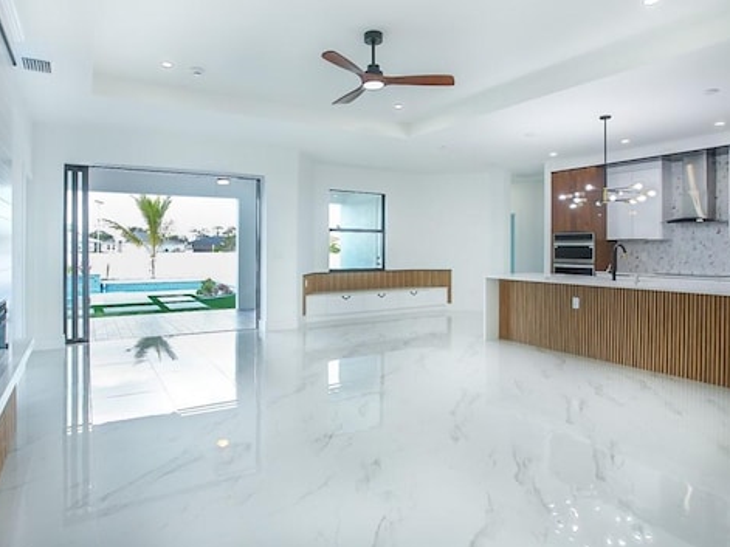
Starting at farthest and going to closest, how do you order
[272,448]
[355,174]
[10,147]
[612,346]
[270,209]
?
[355,174], [270,209], [612,346], [10,147], [272,448]

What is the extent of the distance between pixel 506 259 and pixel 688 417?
19.2 feet

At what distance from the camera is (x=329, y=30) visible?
3.81 meters

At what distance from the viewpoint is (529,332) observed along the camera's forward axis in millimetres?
6300

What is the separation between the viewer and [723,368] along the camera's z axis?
4.50 m

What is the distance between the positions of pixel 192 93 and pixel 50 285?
2.90m

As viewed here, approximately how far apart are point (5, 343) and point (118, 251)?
9.14m

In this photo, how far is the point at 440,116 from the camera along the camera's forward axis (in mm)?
6123

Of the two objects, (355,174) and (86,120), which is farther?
(355,174)

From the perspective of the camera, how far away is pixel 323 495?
250 cm

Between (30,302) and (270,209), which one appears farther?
(270,209)

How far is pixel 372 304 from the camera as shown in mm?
8763

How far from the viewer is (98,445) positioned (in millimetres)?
3105

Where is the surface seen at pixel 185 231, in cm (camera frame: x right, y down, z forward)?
(-419, -98, 1165)

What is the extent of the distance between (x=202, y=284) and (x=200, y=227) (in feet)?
5.05

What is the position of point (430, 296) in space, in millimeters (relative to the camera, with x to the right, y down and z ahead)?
(1216, 434, 9526)

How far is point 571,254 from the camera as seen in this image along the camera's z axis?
792cm

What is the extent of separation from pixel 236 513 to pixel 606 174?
696cm

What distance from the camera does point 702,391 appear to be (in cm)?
437

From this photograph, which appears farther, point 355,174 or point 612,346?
point 355,174

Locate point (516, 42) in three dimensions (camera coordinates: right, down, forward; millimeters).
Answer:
(1231, -1878, 4106)

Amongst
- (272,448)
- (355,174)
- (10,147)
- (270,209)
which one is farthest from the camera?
(355,174)

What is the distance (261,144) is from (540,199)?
6.19 m
